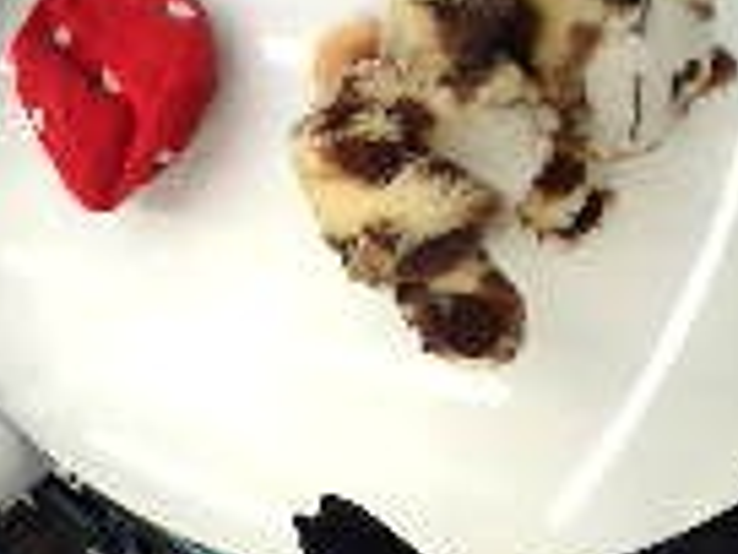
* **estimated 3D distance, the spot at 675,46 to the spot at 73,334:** 0.341 m.
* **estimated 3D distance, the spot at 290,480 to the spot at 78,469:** 0.229 m.
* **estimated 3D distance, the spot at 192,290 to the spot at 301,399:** 0.083 m.
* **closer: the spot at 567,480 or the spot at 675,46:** The spot at 675,46.
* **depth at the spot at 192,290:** 0.206 m.
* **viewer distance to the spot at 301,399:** 0.213 m.
